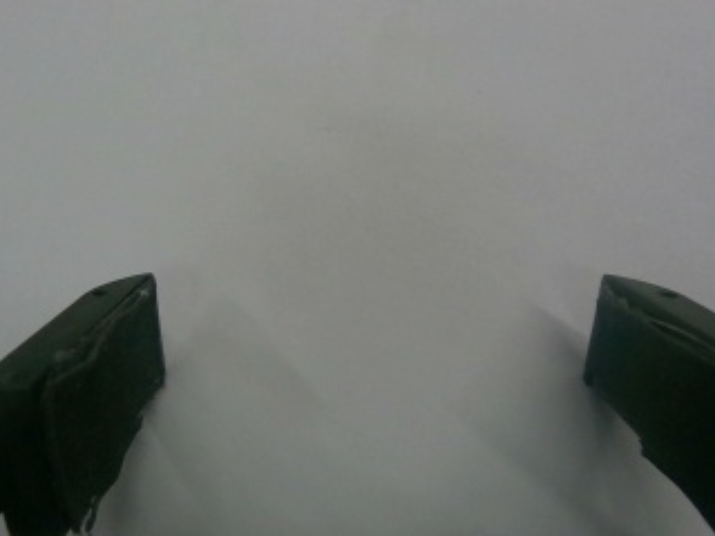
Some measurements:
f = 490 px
Please tell me the depth of point (363,50) as seen from the camera. [inches]
Answer:
Roughly 6.0 inches.
Which one's further back, point (709,492) or point (170,161)?
Answer:
Point (170,161) is farther.
Is it point (398,425) or point (497,211) that's farther from the camera?
Answer:
Point (497,211) is further.
How far does the camera sit from point (503,494)? [inches]
Answer:
It's about 4.0 inches away.
What depth would a depth sensor at the camera report for point (204,329)? [inches]
Answer:
The camera is 4.4 inches from point (204,329).
